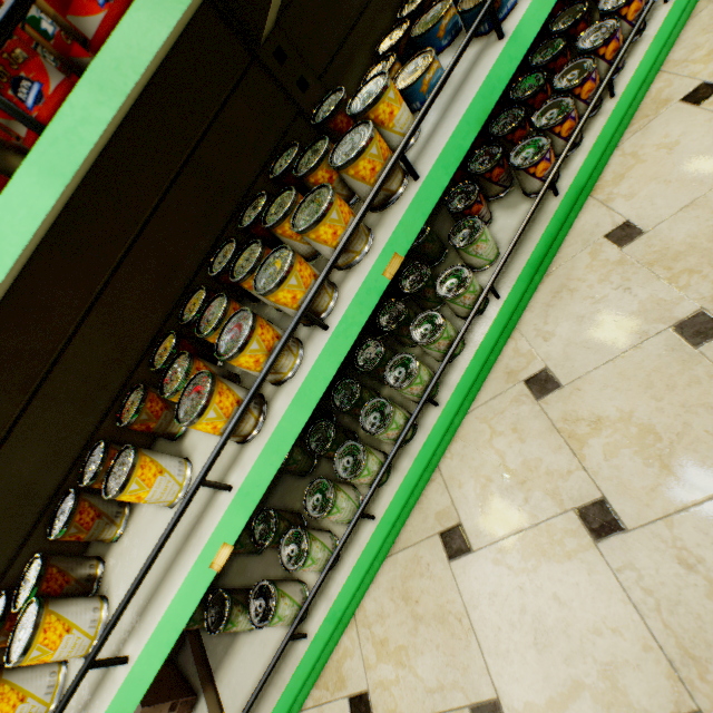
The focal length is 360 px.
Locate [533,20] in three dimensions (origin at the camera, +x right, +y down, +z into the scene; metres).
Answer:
(0.48, -0.91, 0.96)

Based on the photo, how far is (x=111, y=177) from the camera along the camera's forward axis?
100cm

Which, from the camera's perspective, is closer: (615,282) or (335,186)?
(335,186)

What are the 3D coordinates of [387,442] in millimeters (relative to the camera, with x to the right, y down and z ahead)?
(118, 333, 1375)

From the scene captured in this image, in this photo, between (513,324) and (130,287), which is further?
(513,324)

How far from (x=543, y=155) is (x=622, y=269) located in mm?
491

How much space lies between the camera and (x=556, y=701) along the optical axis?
899 mm

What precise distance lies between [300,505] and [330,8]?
1.85 metres

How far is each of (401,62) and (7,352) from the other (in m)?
1.56

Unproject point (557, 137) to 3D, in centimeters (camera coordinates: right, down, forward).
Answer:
(76, -83, 135)

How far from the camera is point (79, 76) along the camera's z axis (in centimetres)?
71

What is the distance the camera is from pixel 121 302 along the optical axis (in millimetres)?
1106

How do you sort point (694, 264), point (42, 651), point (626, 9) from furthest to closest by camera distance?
point (626, 9) → point (694, 264) → point (42, 651)

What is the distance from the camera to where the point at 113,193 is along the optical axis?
3.33ft

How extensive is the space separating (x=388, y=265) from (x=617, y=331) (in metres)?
0.83

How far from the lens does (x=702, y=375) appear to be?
38.9 inches

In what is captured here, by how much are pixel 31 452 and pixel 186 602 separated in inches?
27.3

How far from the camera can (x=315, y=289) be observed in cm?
85

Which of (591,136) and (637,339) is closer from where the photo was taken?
(637,339)

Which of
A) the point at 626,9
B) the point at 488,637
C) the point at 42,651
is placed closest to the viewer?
the point at 42,651

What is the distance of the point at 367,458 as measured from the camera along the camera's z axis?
3.98 ft

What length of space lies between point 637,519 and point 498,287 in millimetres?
830

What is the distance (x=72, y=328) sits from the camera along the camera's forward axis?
1056 mm
